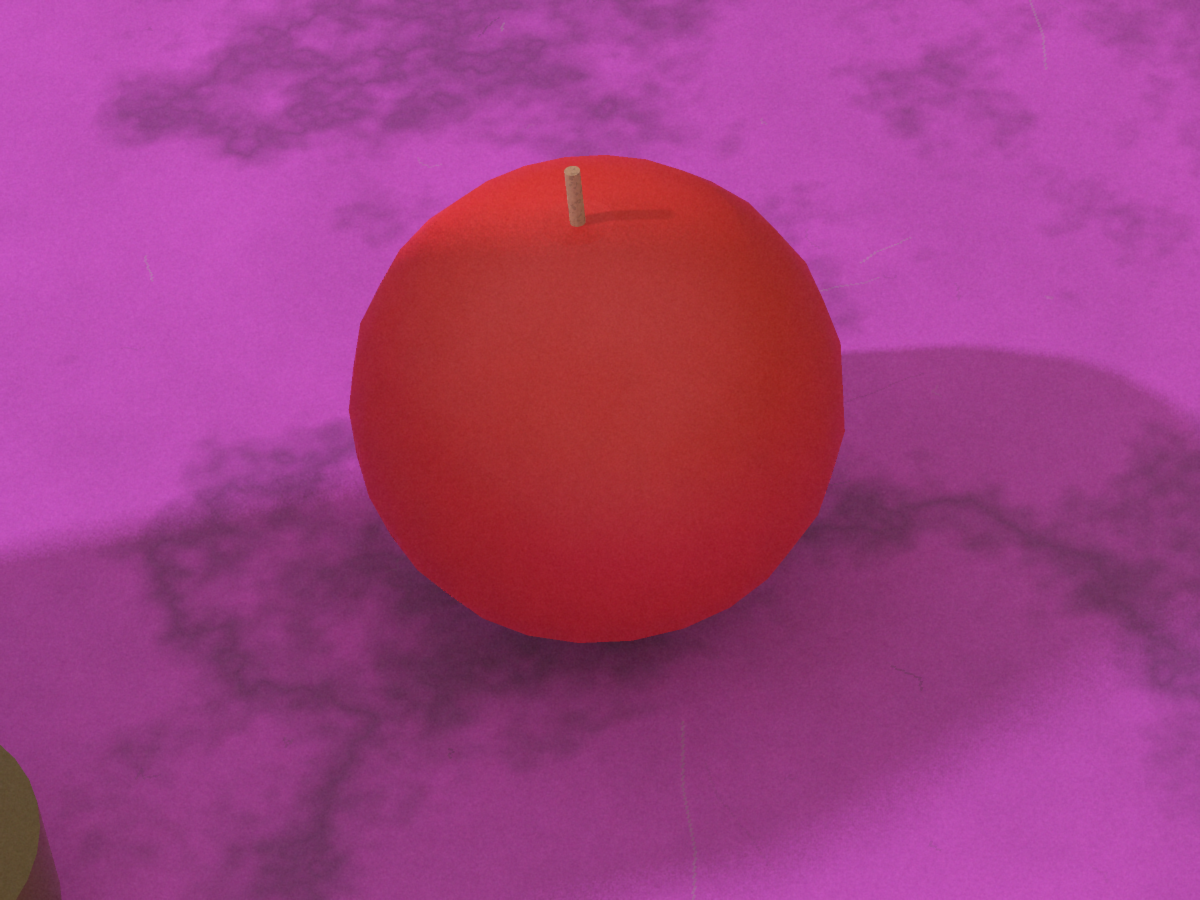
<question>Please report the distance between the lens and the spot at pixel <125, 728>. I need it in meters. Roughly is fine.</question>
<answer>about 0.60 m</answer>
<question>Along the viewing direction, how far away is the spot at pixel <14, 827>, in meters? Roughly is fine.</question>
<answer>about 0.56 m</answer>
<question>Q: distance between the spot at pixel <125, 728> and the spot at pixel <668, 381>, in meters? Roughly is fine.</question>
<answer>about 0.11 m</answer>
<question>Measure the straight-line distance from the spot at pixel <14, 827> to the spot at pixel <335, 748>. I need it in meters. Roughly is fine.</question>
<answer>about 0.06 m</answer>
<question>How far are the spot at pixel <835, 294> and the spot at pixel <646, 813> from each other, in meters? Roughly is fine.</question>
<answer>about 0.13 m</answer>
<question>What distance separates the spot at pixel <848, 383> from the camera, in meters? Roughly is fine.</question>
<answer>about 0.65 m</answer>
